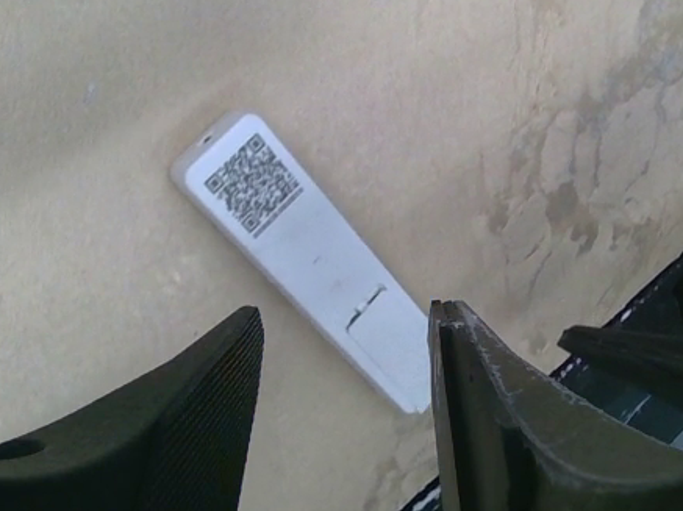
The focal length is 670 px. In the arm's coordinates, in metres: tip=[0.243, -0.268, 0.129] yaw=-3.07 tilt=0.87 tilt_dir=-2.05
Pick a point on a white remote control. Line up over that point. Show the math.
White remote control: pixel (239, 172)
Where the gripper would land: (194, 229)
Gap right in the picture ≈ 0.010 m
Gap up in the picture ≈ 0.022 m
Picture right, in the arm's axes = (cos(yaw), sin(yaw)) = (cos(-3.07), sin(-3.07)) = (-0.997, -0.072)
Picture up, in the arm's axes = (-sin(yaw), cos(yaw)) = (0.072, -0.997)
Move = gap right × picture right + gap up × picture up = 0.010 × (-0.997, -0.072) + 0.022 × (0.072, -0.997) = (-0.008, -0.023) m
New position = tip + move = (0.243, -0.268) + (-0.008, -0.023) = (0.235, -0.291) m
Length of the move = √((-0.008)² + (-0.023)²) = 0.024 m
Lined up before the move (within 0.02 m)? 0.024 ≥ 0.02, so no
